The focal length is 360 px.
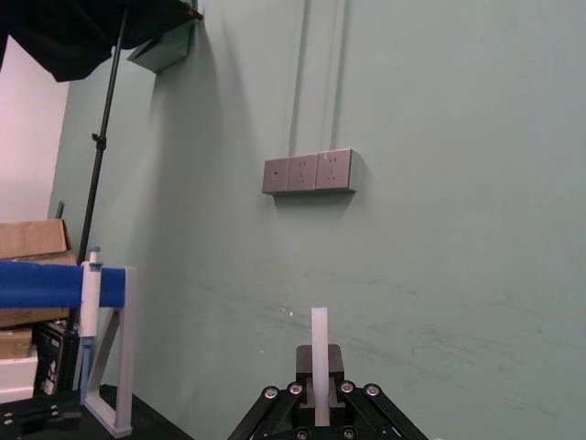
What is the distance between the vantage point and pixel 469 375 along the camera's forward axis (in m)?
0.595

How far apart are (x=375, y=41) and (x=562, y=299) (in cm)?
63.4

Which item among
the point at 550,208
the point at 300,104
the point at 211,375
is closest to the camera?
the point at 550,208

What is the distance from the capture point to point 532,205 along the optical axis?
22.43 inches

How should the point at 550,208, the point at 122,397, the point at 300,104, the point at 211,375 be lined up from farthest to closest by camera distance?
the point at 211,375
the point at 300,104
the point at 122,397
the point at 550,208

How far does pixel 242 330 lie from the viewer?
0.966 m

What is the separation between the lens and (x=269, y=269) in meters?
0.930

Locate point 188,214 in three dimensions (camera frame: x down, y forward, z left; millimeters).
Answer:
(-37, 1213, 365)

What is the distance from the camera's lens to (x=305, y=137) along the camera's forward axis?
91.1cm

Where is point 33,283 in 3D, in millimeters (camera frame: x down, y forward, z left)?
(88, 544, 401)

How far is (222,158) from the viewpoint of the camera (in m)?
1.130

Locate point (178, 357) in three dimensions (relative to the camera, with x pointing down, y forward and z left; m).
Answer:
(0.420, 1.141, 0.377)

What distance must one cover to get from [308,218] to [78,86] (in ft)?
7.162

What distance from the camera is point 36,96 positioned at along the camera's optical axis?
229.1 cm

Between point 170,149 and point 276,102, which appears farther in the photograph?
point 170,149

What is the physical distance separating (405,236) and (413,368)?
24.3cm

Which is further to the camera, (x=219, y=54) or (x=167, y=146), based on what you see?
(x=167, y=146)

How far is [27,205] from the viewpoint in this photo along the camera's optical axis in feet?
7.485

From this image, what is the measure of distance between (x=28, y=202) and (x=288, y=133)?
2.159 m

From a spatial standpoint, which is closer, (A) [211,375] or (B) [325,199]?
(B) [325,199]

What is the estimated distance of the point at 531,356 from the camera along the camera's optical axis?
54.2cm

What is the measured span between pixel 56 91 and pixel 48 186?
633mm

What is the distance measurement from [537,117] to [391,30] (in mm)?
374
